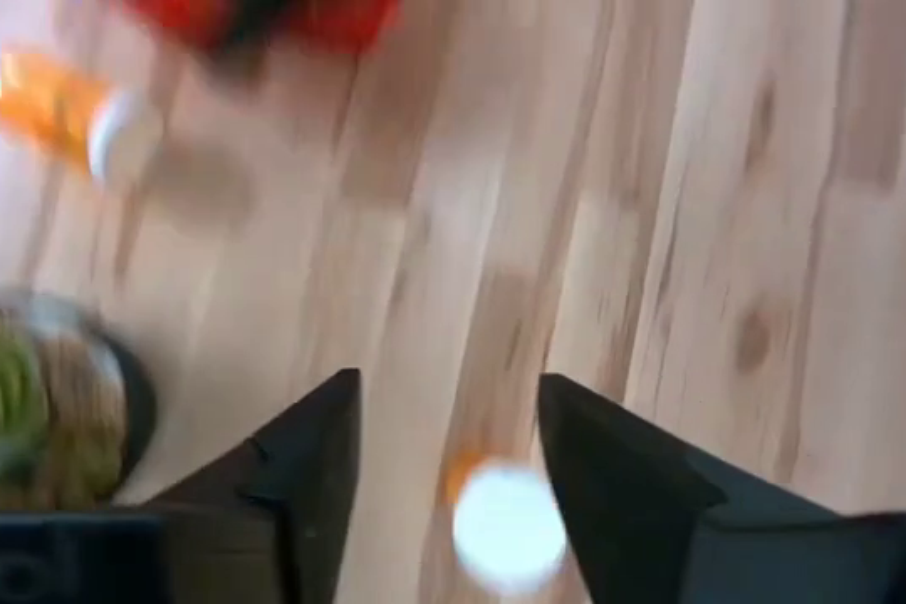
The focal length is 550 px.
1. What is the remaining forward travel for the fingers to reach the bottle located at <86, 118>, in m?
0.162 m
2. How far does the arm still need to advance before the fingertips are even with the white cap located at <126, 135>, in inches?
6.7 in
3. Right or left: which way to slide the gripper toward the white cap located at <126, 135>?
left
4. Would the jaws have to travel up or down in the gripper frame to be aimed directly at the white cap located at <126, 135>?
up
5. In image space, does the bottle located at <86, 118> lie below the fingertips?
no
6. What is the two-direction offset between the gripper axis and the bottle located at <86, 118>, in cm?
15.6 cm left, then 5.2 cm up
